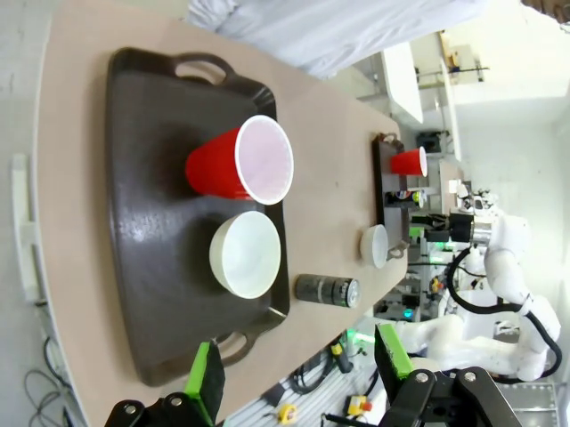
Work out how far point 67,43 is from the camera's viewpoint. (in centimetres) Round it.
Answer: 26 centimetres.
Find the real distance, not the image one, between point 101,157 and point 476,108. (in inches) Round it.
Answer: 190 inches.
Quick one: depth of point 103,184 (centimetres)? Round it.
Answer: 32 centimetres.
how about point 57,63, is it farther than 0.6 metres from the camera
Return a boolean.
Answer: False
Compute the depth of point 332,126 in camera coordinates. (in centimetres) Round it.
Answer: 74 centimetres.
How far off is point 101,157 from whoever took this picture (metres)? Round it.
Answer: 0.32 metres.
